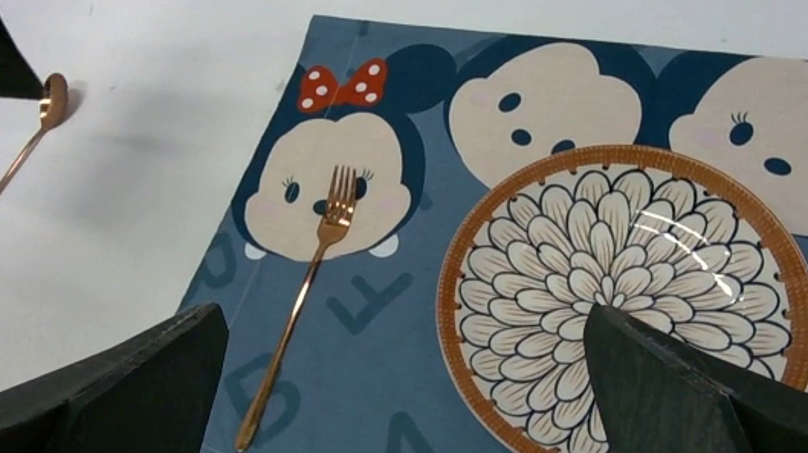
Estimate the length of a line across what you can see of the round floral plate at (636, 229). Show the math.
True size ≈ 20.1 cm
Edges: (459, 387), (776, 220)
Apparent size = √((776 - 459)² + (387 - 220)²) = 358 px
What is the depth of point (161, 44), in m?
0.60
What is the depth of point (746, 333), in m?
0.33
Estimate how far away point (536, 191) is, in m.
0.39
